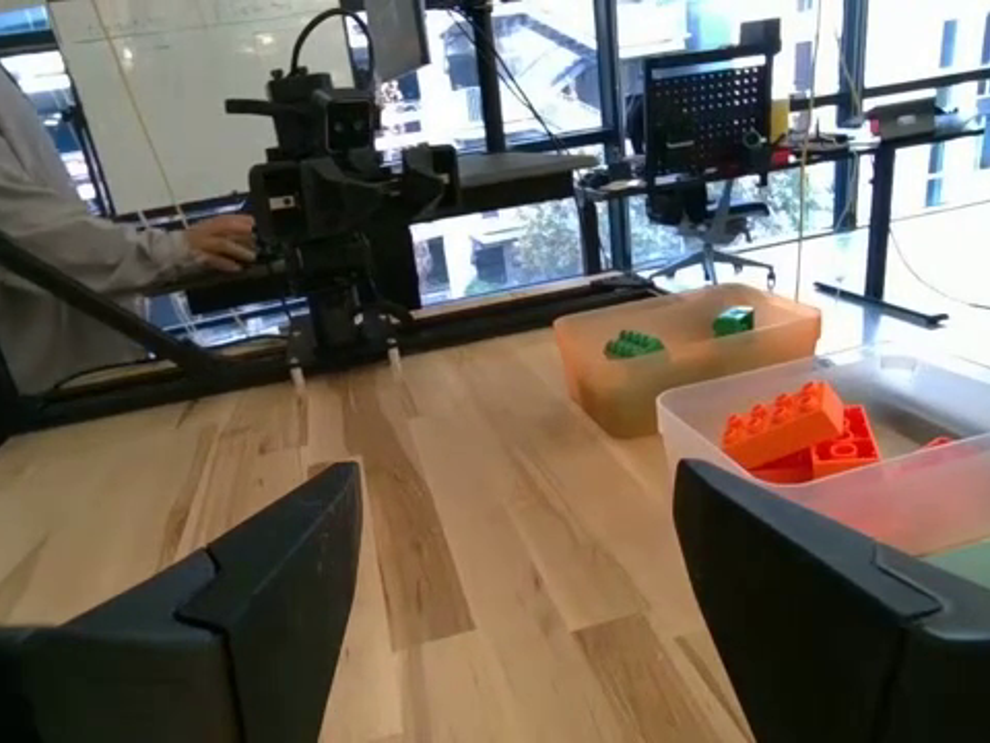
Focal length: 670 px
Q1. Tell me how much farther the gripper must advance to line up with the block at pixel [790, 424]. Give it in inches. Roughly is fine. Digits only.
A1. 9

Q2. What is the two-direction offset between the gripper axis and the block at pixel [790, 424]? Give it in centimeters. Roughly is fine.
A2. 17 to the right and 10 down

